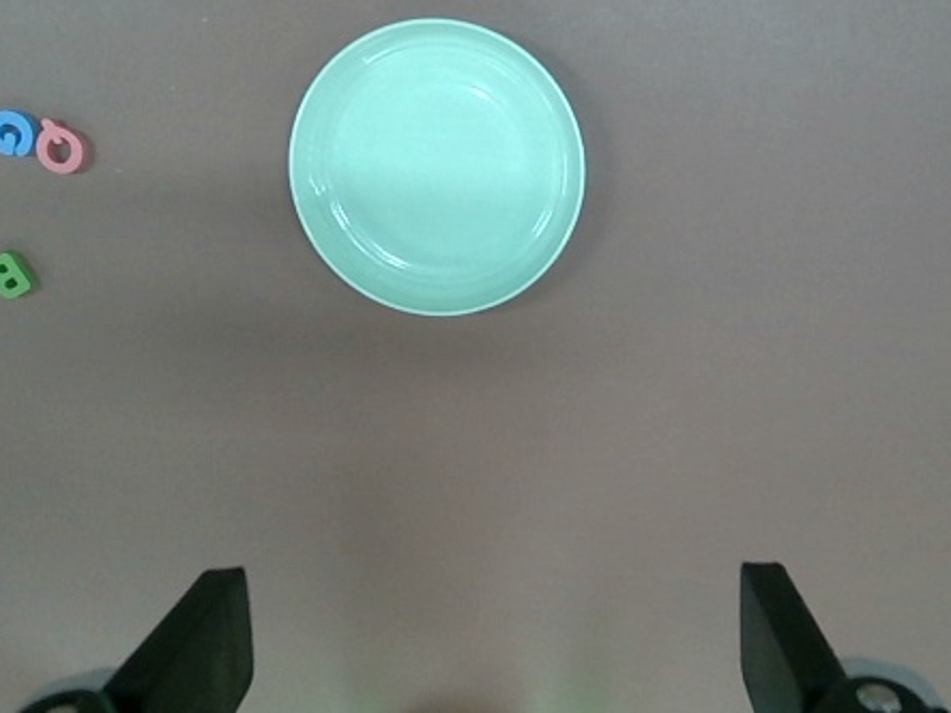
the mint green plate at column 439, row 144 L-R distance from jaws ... left by 62 mm
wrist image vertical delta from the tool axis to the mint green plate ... up by 102 mm
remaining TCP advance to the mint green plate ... 424 mm
